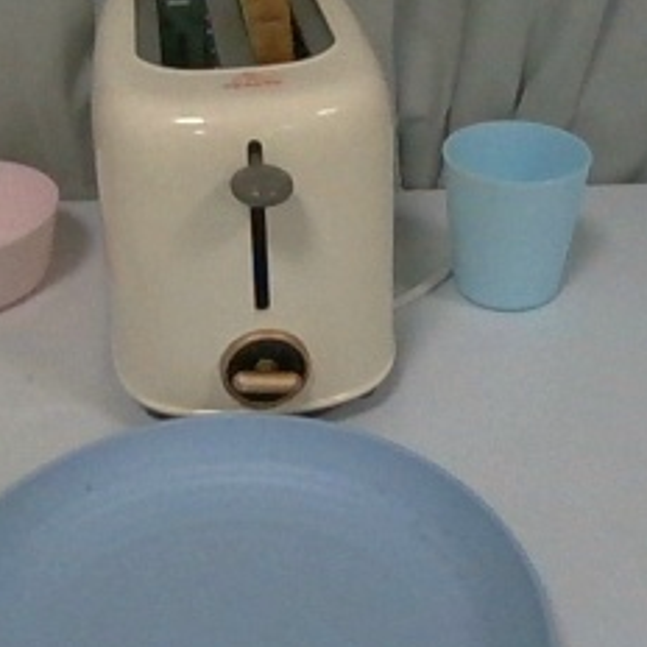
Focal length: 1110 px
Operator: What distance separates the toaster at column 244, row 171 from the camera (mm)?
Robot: 433 mm
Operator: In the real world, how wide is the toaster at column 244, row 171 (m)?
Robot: 0.127 m
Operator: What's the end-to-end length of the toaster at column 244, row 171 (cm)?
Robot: 18.5 cm
